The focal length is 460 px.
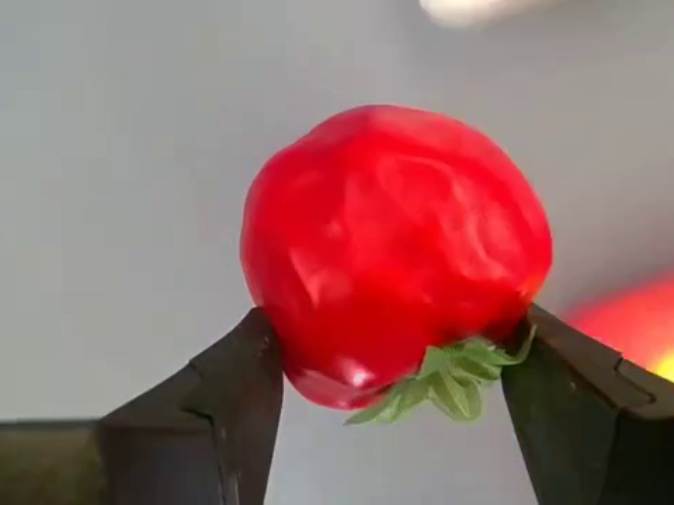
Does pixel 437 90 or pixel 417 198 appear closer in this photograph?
pixel 417 198

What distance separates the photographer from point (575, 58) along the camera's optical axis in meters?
0.19

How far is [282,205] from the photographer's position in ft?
0.30

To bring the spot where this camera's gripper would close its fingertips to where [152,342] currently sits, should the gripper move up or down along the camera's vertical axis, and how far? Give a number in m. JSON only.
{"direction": "down", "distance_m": 0.023}

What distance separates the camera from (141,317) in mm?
203

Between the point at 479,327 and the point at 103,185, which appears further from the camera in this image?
the point at 103,185

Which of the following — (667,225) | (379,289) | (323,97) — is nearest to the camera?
(379,289)

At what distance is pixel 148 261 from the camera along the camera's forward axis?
7.82 inches

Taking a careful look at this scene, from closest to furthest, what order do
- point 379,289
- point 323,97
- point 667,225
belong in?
1. point 379,289
2. point 323,97
3. point 667,225

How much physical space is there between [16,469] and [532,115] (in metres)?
0.21

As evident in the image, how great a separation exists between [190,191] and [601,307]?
193 millimetres

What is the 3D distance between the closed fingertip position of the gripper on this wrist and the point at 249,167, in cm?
11.1

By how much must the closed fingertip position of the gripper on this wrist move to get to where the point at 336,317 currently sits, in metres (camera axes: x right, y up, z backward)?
(-0.009, 0.006, 0.023)

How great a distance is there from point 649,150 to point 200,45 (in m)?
0.20

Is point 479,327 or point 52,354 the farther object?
point 52,354

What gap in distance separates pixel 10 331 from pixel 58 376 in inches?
1.14

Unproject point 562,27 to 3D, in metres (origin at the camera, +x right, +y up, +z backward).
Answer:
(0.095, 0.095, -0.192)

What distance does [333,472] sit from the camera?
0.732 ft

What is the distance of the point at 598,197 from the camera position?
20.6cm

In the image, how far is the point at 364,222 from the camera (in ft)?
0.28

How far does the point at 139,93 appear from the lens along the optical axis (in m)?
0.19

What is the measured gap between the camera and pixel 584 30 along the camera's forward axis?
0.19m

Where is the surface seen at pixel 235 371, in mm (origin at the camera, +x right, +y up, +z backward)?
(-16, -19, -71)

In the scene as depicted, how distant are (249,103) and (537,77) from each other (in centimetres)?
12.3

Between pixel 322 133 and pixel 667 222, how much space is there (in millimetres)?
193

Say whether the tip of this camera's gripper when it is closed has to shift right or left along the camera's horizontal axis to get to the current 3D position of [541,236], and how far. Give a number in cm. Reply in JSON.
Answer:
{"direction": "right", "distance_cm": 3.3}

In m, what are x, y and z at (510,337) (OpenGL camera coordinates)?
(0.034, -0.017, -0.090)
